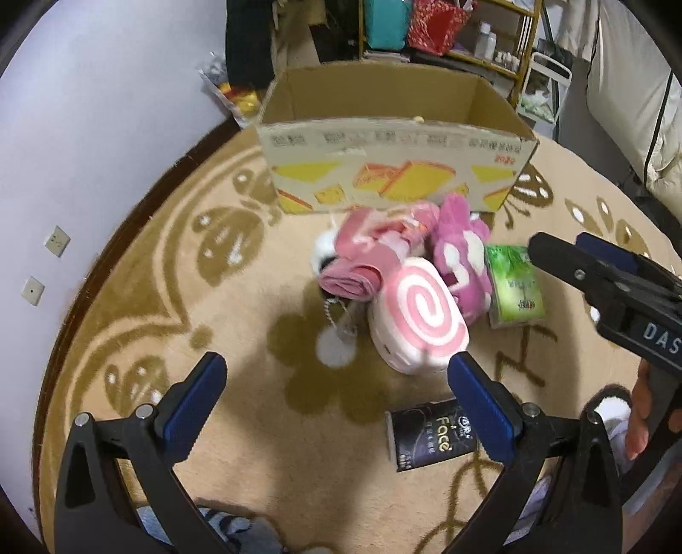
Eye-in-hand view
What's the 3D distance the magenta plush toy seen at [463, 260] to the rolled pink cloth seen at [367, 256] (centimeters)? Answer in JSON.
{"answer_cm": 8.6}

When you look at this picture and think about how far things are from the camera, which would you say is nearer, the rolled pink cloth seen at [367, 256] or the green tissue pack seen at [514, 286]? Answer in JSON.
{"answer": "rolled pink cloth"}

Estimate the camera's range to the open cardboard box seen at [397, 149]. (in centimeters) Answer in JSON.
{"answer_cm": 18.9}

Where along the depth axis is the patterned beige rug seen at [256, 341], counting from the camera (centimeters)? Answer in JSON.
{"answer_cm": 20.3}

